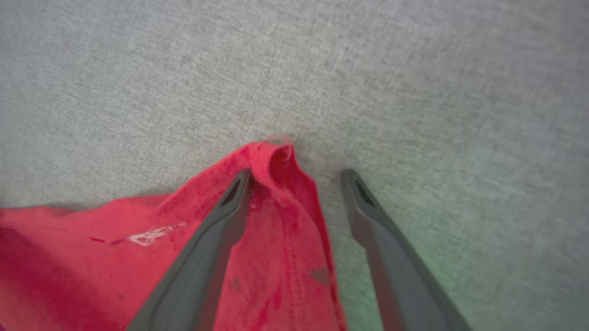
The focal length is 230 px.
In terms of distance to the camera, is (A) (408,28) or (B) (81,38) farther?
(B) (81,38)

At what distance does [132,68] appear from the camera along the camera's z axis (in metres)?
0.103

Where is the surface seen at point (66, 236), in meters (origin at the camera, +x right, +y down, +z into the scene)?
(-0.129, 0.042, 0.121)

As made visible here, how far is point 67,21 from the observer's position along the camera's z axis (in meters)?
0.108

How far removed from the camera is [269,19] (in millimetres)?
90

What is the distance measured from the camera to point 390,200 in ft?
0.291

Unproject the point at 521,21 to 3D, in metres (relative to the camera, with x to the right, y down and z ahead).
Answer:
(0.082, -0.051, 0.075)

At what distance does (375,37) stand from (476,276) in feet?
0.338

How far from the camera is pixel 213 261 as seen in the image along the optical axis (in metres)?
0.066

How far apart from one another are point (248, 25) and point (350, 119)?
0.188ft

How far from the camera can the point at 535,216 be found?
8.0cm

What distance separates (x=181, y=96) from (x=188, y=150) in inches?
0.96

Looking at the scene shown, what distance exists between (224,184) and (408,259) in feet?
0.254

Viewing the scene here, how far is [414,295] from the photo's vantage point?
5.5 cm

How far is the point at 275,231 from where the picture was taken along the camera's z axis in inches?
3.97

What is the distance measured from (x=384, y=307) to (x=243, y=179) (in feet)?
0.217

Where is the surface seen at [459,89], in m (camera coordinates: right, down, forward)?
(0.061, -0.027, 0.081)

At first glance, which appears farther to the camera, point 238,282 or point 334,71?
point 238,282

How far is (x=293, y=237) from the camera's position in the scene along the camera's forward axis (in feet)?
0.325

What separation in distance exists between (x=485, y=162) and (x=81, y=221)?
0.187 m

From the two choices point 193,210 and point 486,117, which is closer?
point 486,117
